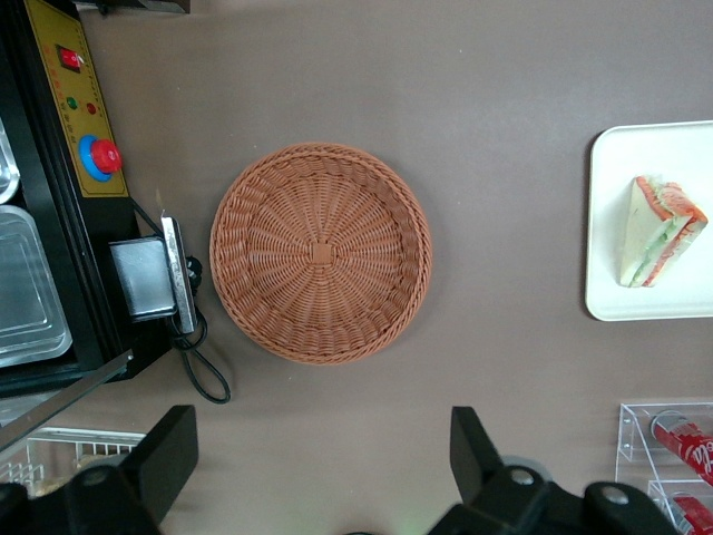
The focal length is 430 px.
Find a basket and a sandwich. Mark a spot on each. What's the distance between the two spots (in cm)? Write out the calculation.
Basket: pixel (321, 252), depth: about 60.3 cm
Sandwich: pixel (657, 233), depth: about 50.8 cm
Offset in the image plane: about 40.7 cm
Depth offset = 60.3 - 50.8 = 9.5 cm
Distance = sqrt(offset in the image plane^2 + depth offset^2) = sqrt(40.7^2 + 9.5^2) = 41.8 cm
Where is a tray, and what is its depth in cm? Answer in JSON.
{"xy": [615, 290], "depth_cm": 60.7}
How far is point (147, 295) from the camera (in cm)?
58.3
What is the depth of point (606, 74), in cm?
55.9
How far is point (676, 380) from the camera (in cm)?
63.0
